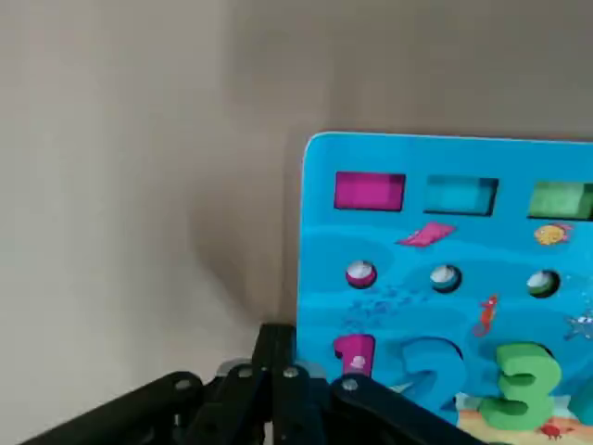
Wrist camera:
Input: Verify: pixel [231, 133] has smaller depth from the camera than pixel [265, 320]. Yes or no?
Output: yes
Input: How far away from the viewer does pixel [303, 346] sit?
Output: The depth at pixel [303, 346] is 14.2 cm.
Input: Give the depth of pixel [297, 333] relative to the camera.
Output: Relative to the camera, pixel [297, 333] sits at a depth of 14.0 cm.
Input: For this image, determine the depth of pixel [518, 367].
Output: Seen from the camera, pixel [518, 367] lies at a depth of 13.7 cm.
Input: pixel [575, 83] further than 24 cm from cam
Yes or no?
Output: no
Input: For this image, determine the depth of pixel [204, 214].
Output: Pixel [204, 214] sits 14.2 cm from the camera.
